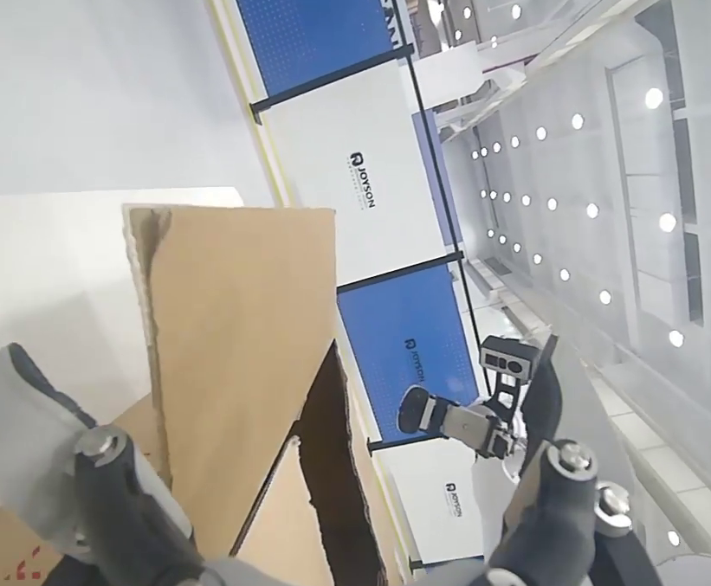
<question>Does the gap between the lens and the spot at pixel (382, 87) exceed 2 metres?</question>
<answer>yes</answer>
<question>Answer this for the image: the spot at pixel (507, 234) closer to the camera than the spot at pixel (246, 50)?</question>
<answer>no</answer>
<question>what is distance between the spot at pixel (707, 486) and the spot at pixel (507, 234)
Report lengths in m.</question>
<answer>About 4.7 metres apart.</answer>
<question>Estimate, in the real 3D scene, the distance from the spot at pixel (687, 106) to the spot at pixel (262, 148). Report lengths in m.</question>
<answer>Just about 4.5 metres.</answer>
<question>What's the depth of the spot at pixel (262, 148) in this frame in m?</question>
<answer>Maybe 3.0 metres.</answer>
